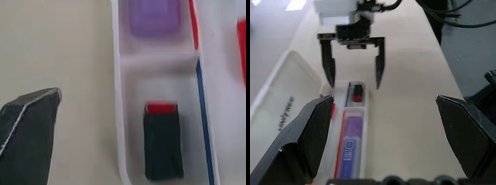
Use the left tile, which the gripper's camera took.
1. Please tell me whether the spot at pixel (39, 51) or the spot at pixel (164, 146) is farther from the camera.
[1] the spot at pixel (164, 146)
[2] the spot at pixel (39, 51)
[2]
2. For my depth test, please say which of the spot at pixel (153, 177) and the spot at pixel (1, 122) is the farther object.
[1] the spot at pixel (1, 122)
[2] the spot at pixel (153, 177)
[2]
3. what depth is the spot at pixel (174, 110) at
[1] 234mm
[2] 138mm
[2]
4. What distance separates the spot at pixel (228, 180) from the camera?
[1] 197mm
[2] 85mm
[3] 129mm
[3]
